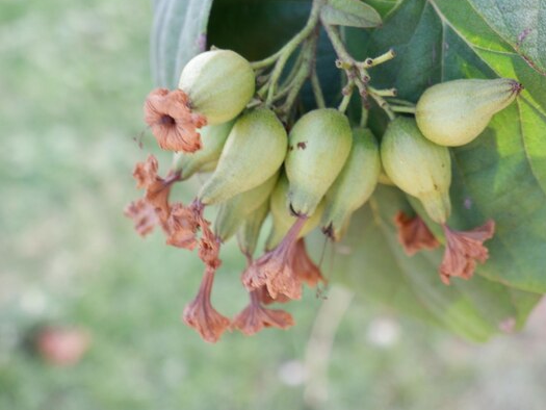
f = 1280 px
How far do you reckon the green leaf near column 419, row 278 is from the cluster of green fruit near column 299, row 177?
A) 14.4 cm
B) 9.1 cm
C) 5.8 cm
A)
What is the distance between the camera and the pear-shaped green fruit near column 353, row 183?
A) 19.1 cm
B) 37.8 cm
B)
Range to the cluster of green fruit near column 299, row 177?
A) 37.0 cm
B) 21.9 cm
A)
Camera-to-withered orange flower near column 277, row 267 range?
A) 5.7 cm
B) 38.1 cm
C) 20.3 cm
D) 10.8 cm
B)
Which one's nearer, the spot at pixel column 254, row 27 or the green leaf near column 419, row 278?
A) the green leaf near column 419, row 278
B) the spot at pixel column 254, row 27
B)
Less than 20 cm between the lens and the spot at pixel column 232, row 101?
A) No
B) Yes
A)
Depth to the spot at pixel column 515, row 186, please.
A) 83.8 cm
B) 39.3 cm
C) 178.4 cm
B)
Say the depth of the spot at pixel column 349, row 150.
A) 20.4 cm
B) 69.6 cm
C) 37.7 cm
C)
